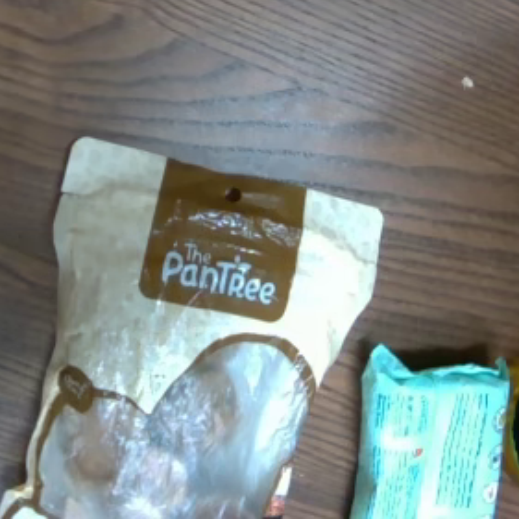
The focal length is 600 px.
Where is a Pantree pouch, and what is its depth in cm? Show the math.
Pixel: (218, 263)
Endpoints: (58, 330), (319, 380)
Span in the image = √((319 − 58)² + (380 − 330)²) = 266 px
Physical span ≈ 12.7 cm
Distance from the camera = focal length × physical span / span in the image = 600 × 12.7 / 266 = 28.6 cm
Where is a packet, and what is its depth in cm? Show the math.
Pixel: (436, 410)
Endpoints: (360, 431), (501, 443)
Span in the image = √((501 − 360)² + (443 − 431)²) = 142 px
Physical span ≈ 7.0 cm
Distance from the camera = focal length × physical span / span in the image = 600 × 7.0 / 142 = 29.6 cm
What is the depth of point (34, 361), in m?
0.292
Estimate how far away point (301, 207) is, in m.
0.287
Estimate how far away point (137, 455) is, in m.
0.270
